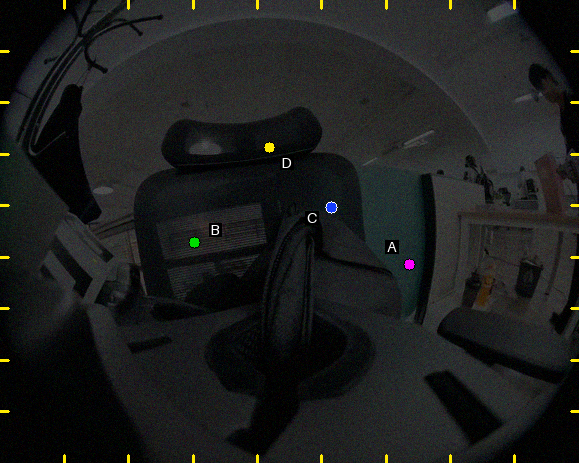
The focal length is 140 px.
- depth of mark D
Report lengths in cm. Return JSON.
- {"answer_cm": 27.9}
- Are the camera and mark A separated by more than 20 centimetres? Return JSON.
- {"answer": true}
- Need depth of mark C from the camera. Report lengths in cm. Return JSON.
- {"answer_cm": 28.6}
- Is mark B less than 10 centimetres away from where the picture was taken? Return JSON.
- {"answer": false}
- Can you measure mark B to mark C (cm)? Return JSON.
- {"answer_cm": 28.4}
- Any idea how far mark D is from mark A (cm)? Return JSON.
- {"answer_cm": 73.0}
